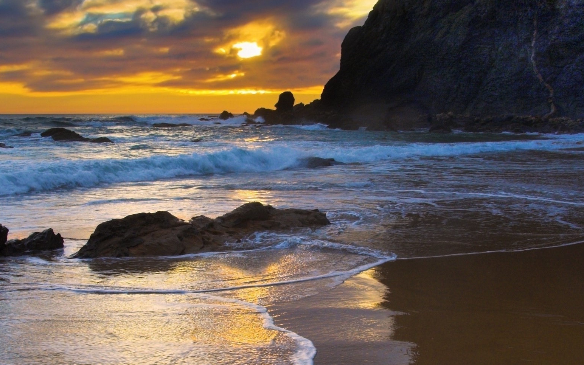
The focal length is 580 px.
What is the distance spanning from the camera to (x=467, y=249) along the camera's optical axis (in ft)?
19.0

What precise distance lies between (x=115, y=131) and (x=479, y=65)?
29163 mm

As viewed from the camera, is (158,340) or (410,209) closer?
(158,340)

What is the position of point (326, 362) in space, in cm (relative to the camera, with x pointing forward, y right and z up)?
(280, 17, -88)

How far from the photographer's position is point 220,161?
1708 centimetres

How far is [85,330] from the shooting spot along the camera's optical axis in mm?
3268

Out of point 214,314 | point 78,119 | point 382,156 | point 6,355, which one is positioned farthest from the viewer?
point 78,119

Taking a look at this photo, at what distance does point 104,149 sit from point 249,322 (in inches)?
894

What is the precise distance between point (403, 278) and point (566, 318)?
140 centimetres

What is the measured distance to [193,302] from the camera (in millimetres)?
3987

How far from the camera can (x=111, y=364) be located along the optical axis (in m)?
2.69

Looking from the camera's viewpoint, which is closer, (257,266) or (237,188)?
(257,266)

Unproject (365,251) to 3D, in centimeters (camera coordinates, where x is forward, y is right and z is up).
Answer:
(576, 73, -69)

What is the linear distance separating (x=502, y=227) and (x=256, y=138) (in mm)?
31409

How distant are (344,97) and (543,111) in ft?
62.6

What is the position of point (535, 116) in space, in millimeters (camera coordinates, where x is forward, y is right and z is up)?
(42338, 17280, 4597)

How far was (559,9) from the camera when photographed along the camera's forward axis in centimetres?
4384

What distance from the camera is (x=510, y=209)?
8389 millimetres

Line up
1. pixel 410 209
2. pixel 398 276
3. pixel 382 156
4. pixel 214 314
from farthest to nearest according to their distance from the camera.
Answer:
pixel 382 156
pixel 410 209
pixel 398 276
pixel 214 314

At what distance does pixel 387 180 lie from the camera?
12595mm

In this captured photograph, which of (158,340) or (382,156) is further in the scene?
(382,156)

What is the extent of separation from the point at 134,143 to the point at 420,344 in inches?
1111

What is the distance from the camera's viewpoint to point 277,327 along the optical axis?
3.40m
